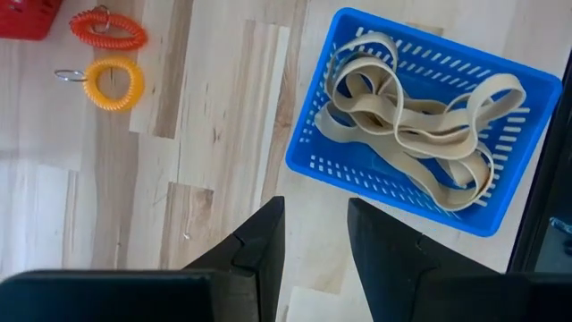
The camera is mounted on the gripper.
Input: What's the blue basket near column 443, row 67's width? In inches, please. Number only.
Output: 6.0
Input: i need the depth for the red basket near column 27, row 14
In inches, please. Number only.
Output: 9.2
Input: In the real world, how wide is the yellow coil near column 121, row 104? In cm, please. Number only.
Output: 5.3
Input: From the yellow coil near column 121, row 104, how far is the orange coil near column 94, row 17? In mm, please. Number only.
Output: 77
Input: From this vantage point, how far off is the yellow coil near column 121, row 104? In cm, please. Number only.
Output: 25.9
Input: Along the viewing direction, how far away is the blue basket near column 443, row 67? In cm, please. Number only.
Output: 21.1
